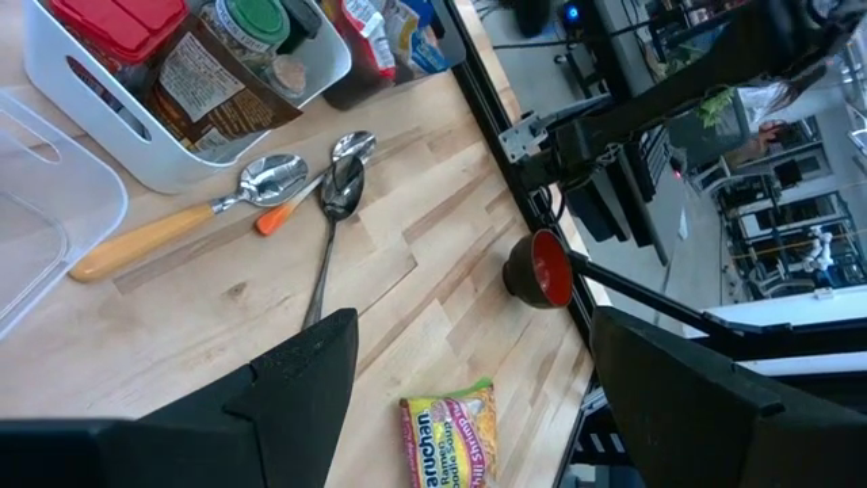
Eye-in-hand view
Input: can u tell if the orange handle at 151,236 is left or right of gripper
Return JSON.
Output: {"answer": "left"}
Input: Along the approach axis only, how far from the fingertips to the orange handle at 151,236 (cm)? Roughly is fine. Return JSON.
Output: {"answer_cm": 19}
